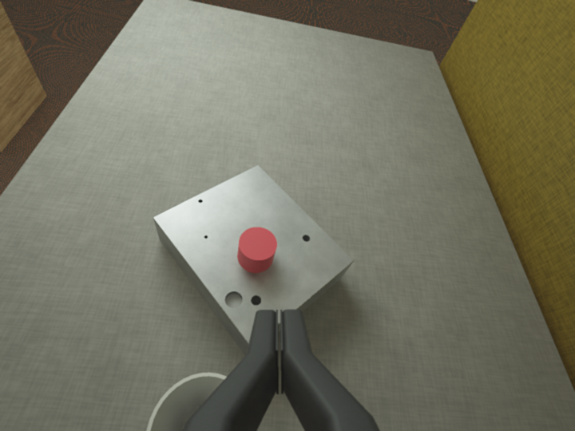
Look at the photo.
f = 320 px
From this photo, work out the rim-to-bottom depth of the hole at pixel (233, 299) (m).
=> 0.008
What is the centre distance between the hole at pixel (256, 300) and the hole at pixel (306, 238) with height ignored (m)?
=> 0.111
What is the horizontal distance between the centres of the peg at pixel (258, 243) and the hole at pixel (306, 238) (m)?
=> 0.076
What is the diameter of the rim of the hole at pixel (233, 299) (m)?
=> 0.020
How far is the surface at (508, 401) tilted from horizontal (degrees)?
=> 0
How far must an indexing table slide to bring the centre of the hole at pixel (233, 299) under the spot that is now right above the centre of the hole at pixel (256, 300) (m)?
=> 0.026
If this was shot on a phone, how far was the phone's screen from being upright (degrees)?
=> 53
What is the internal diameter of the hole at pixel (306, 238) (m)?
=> 0.011
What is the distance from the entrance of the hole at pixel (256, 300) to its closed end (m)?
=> 0.023
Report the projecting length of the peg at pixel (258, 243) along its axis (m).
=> 0.034
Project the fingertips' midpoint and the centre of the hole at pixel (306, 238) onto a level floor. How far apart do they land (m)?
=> 0.196
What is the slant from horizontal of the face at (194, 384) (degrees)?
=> 81
